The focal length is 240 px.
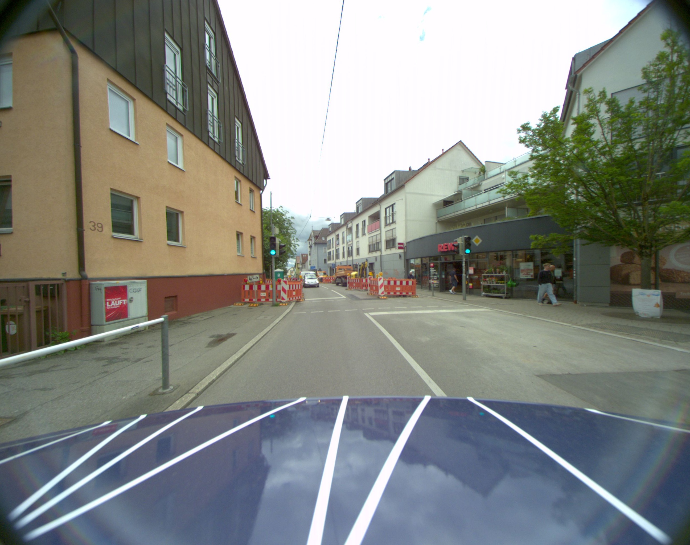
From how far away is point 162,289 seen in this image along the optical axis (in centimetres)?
763

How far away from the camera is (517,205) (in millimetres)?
18811

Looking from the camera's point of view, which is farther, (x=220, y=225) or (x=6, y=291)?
(x=220, y=225)

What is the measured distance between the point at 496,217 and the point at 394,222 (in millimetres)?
9564

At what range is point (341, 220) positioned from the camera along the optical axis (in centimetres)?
4848

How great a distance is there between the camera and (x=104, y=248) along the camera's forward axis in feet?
19.6

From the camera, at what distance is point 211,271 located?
33.3 feet

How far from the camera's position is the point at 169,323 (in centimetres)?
792

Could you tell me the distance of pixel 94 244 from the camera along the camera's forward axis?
5.77 m

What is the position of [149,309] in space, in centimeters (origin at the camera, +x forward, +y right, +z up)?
(720, -585, -101)

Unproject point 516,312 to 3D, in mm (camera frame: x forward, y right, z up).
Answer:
(9375, 6593, -1457)

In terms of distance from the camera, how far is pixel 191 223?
29.7 feet

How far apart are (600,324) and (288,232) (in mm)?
21840

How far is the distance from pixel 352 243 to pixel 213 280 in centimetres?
3301

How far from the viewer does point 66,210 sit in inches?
207

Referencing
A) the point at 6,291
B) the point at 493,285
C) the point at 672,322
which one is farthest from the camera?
the point at 493,285

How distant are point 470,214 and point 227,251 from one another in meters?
20.2

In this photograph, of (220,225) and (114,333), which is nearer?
(114,333)

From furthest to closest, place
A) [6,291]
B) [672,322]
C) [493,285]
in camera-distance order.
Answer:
[493,285] > [672,322] > [6,291]

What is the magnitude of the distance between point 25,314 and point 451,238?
18.7 meters

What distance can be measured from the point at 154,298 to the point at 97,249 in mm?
2014

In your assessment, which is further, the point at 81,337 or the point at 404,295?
the point at 404,295

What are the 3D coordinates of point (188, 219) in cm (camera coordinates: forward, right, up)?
(891, -581, 204)
